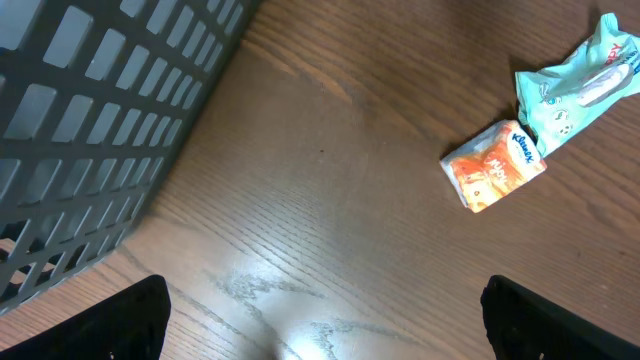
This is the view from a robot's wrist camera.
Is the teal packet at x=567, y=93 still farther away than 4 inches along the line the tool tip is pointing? yes
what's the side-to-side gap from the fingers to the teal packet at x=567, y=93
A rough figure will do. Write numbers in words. right by eight inches
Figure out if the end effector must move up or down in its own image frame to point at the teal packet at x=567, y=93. up
